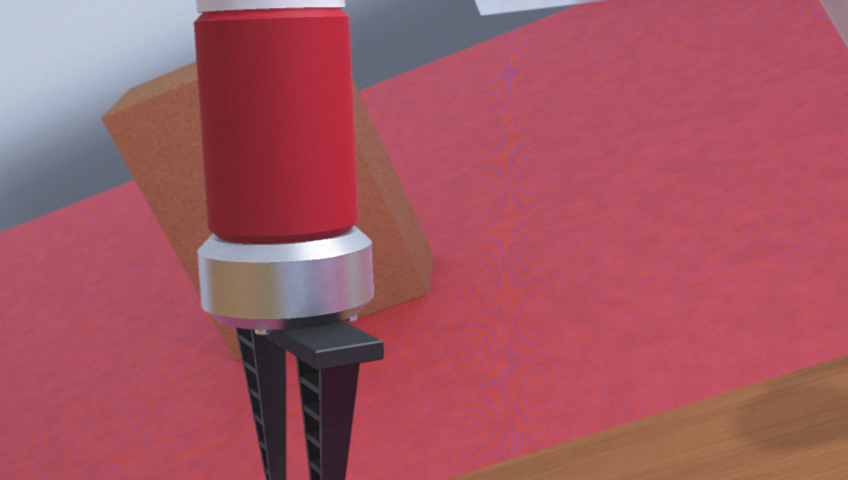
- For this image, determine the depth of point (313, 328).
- 14.6in
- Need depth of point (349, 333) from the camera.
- 14.2in
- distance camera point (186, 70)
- 118.0in
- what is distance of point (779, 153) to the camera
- 115.7in
